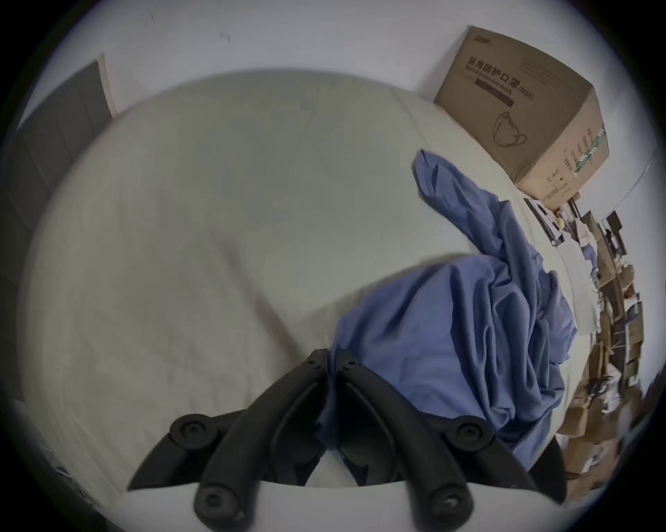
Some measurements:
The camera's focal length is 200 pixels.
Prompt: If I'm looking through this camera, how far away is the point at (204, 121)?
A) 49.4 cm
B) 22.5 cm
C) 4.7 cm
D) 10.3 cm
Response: B

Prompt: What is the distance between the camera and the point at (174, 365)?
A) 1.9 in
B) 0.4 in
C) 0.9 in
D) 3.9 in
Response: D

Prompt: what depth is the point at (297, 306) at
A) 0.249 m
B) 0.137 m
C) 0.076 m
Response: B

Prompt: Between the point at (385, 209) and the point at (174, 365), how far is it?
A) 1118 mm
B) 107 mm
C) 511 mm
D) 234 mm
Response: D

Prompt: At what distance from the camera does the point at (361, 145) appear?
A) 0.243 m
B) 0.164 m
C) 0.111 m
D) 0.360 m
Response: A

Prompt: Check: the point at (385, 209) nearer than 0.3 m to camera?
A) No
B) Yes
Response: B

